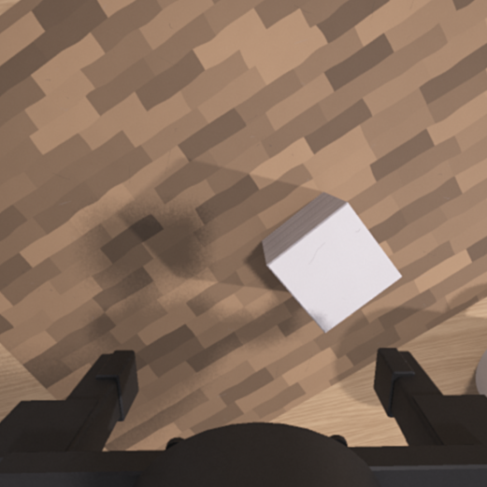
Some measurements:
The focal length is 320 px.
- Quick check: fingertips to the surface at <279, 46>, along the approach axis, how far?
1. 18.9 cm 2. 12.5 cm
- 2
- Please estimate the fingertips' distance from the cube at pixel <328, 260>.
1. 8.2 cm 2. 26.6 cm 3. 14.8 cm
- 1
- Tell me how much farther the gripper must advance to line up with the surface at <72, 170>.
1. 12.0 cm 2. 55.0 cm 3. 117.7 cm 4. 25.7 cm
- 1
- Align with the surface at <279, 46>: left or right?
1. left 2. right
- 2
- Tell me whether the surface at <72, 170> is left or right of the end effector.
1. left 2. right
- 1
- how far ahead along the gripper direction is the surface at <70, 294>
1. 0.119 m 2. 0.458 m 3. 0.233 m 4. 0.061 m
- 1
